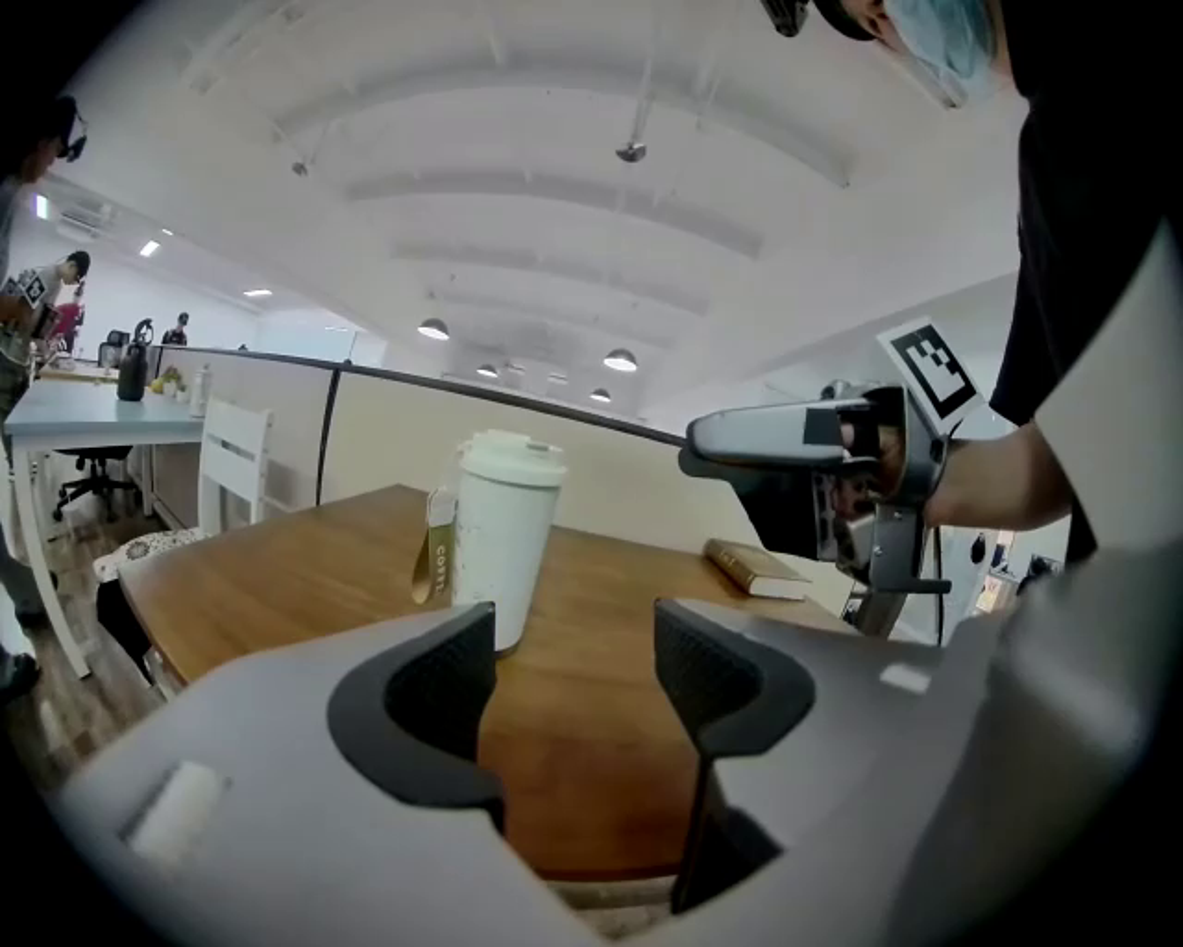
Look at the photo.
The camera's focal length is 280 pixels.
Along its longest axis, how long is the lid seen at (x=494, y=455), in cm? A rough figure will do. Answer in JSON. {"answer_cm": 8}
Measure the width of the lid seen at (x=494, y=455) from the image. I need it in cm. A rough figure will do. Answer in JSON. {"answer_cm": 3}
